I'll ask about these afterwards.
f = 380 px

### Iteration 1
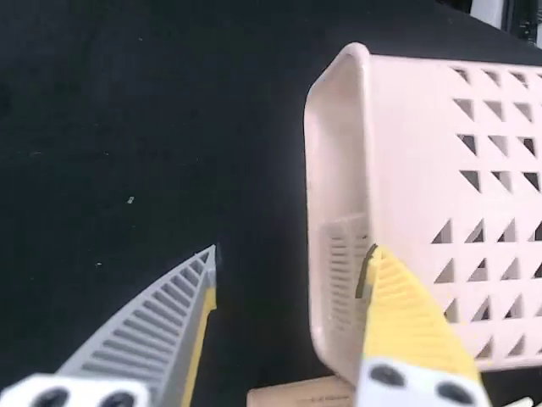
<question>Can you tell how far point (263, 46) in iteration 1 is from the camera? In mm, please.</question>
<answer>207</answer>

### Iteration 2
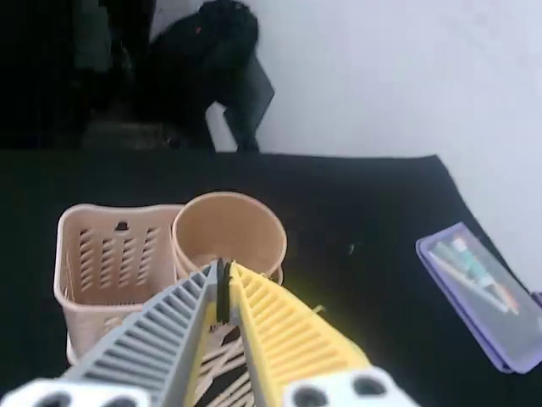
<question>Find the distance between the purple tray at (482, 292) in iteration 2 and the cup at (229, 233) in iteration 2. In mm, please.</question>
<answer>470</answer>

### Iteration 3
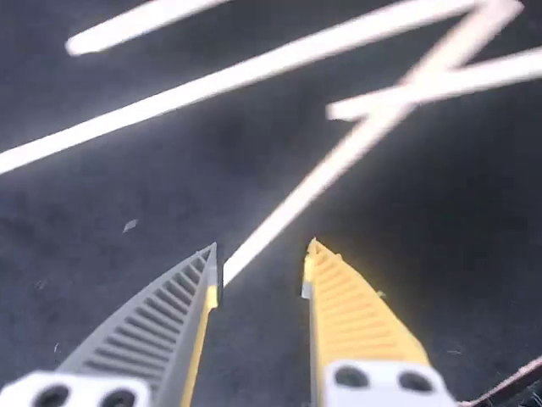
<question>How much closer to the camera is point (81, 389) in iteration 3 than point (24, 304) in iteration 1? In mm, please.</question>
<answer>104</answer>
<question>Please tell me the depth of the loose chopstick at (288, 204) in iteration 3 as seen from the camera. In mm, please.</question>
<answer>160</answer>

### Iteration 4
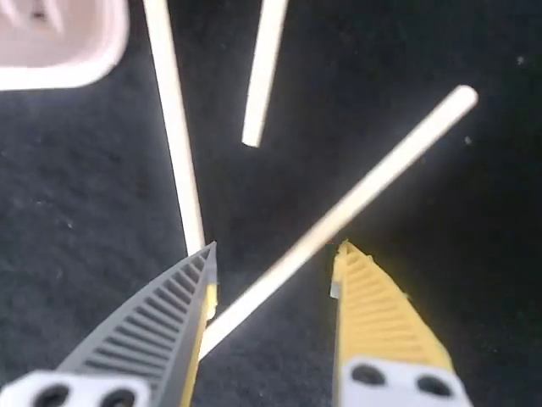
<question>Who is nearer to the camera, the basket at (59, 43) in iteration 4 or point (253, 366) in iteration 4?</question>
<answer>basket at (59, 43) in iteration 4</answer>
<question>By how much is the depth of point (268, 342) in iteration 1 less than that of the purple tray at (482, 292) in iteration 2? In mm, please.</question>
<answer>401</answer>
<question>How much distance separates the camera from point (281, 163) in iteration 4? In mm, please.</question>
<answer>124</answer>
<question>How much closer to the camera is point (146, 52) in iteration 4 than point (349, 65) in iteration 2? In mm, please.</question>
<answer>838</answer>
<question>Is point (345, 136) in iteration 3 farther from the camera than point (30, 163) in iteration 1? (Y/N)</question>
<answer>N</answer>
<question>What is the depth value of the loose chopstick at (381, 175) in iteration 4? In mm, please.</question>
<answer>121</answer>
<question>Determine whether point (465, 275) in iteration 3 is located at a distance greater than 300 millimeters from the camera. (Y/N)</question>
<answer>N</answer>
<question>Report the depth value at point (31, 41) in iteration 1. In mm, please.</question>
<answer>186</answer>
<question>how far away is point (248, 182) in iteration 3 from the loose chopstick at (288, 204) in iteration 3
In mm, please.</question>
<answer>19</answer>
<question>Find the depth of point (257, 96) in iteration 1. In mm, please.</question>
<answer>204</answer>
